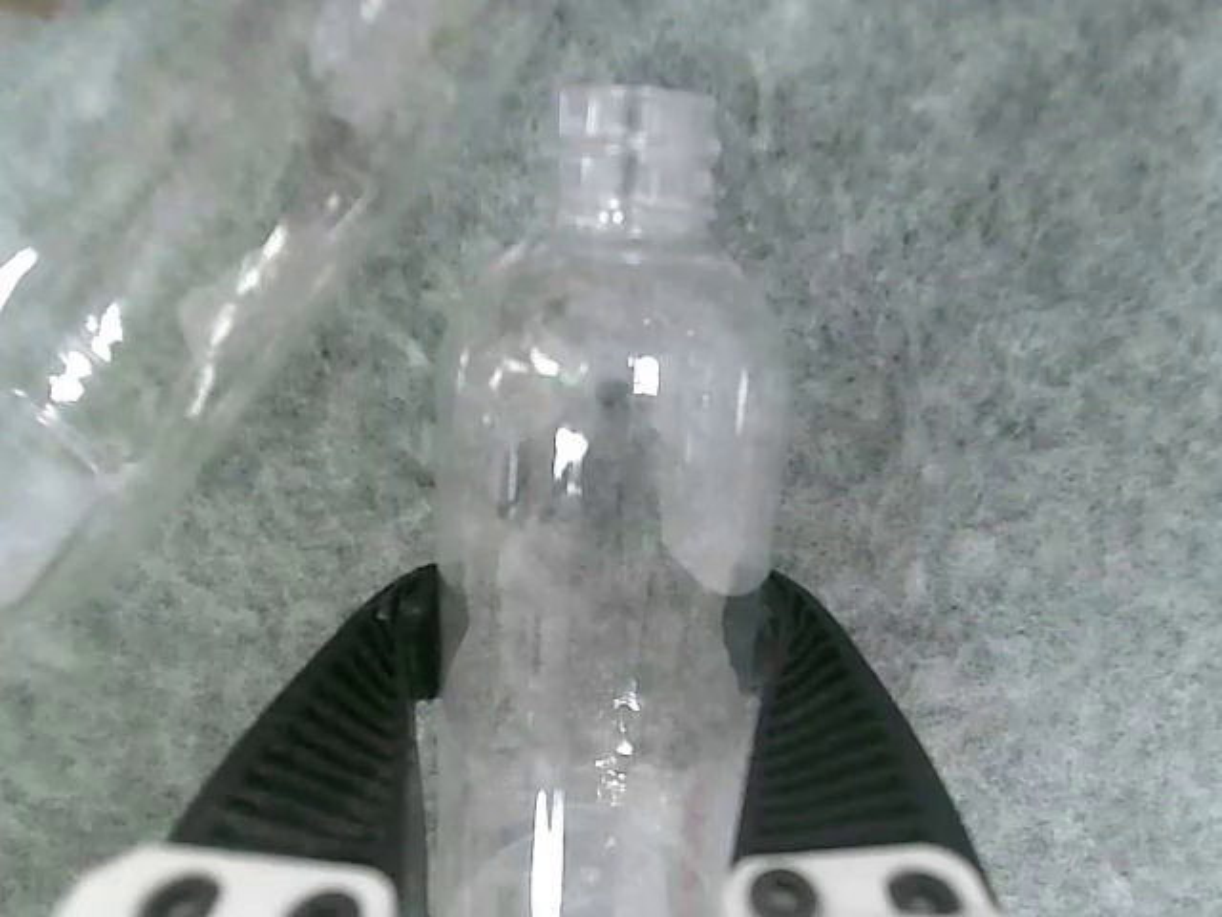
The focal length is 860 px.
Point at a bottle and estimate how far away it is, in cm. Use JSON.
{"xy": [613, 386], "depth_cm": 11.3}
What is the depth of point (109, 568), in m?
0.126
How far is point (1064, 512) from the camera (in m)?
0.138
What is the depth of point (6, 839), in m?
0.139
